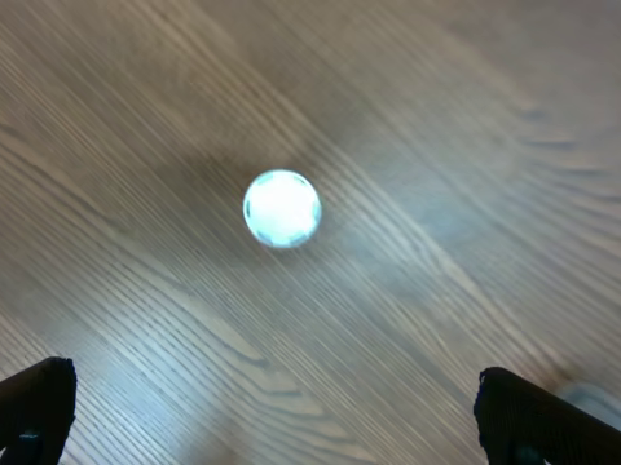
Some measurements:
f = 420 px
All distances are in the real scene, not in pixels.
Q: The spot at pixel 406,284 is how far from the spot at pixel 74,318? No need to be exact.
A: 0.27 m
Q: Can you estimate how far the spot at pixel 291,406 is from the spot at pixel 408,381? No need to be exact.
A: 0.10 m
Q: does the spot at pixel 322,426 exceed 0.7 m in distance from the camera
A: no
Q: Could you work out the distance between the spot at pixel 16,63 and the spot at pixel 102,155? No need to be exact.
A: 0.10 m
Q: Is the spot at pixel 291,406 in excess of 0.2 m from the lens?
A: yes
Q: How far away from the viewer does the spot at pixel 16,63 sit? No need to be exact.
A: 0.30 m
